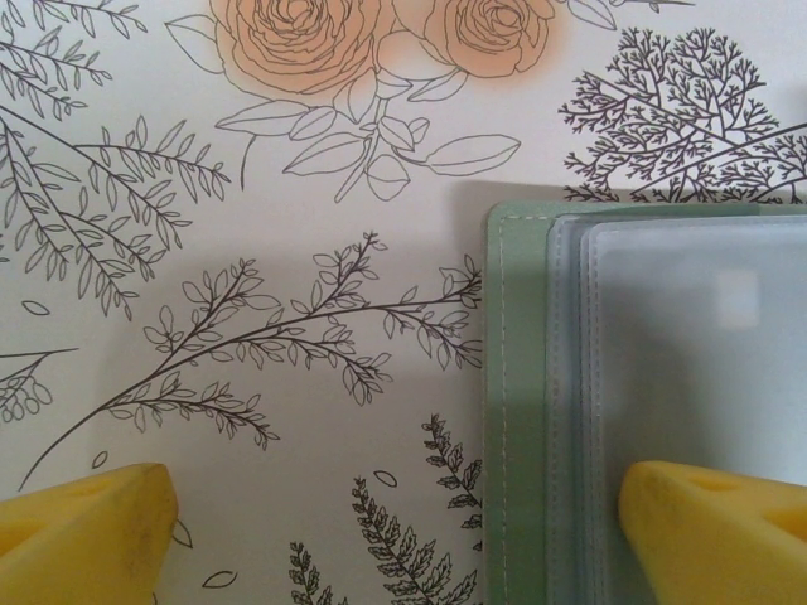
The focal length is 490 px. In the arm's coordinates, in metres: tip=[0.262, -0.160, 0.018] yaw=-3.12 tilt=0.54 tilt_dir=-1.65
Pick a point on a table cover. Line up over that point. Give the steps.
Table cover: at (254, 189)
Spot straight below the gripper: (414, 473)
Gap right in the image ≈ -0.033 m
Gap up in the image ≈ 0.059 m
Image right, in the arm's axes = (cos(yaw), sin(yaw)) = (cos(-3.12), sin(-3.12)) = (-1.000, -0.022)
Image up, in the arm's axes = (-sin(yaw), cos(yaw)) = (0.022, -1.000)
Move = gap right × image right + gap up × image up = -0.033 × (-1.000, -0.022) + 0.059 × (0.022, -1.000) = (0.034, -0.058) m
New position = tip + move = (0.262, -0.160) + (0.034, -0.058) = (0.296, -0.218) m
Distance to move = √(0.034² + (-0.058)²) = 0.067 m
Lined up already (within 0.02 m)? 0.067 ≥ 0.02, so no
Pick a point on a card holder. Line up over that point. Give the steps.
Card holder: at (516, 417)
Spot straight below the gripper: (414, 473)
Gap right in the image ≈ 0.021 m
Gap up in the image ≈ 0.011 m
Image right, in the arm's axes = (cos(yaw), sin(yaw)) = (cos(-3.12), sin(-3.12)) = (-1.000, -0.022)
Image up, in the arm's axes = (-sin(yaw), cos(yaw)) = (0.022, -1.000)
Move = gap right × image right + gap up × image up = 0.021 × (-1.000, -0.022) + 0.011 × (0.022, -1.000) = (-0.021, -0.011) m
New position = tip + move = (0.262, -0.160) + (-0.021, -0.011) = (0.241, -0.171) m
Distance to move = √((-0.021)² + (-0.011)²) = 0.024 m
Lined up already (within 0.02 m)? 0.024 ≥ 0.02, so no
